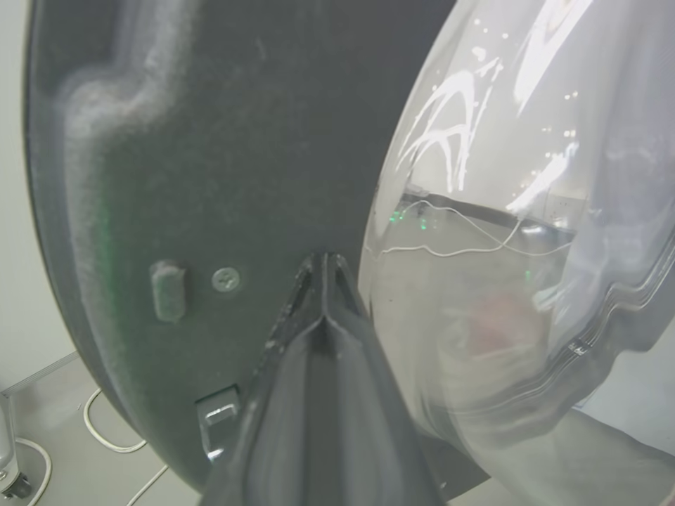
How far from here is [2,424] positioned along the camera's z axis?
2.433 feet

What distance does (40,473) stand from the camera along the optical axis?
0.722 meters

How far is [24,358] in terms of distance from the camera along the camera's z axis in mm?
849

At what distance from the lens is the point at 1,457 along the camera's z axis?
0.679m

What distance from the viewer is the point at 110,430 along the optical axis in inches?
31.75
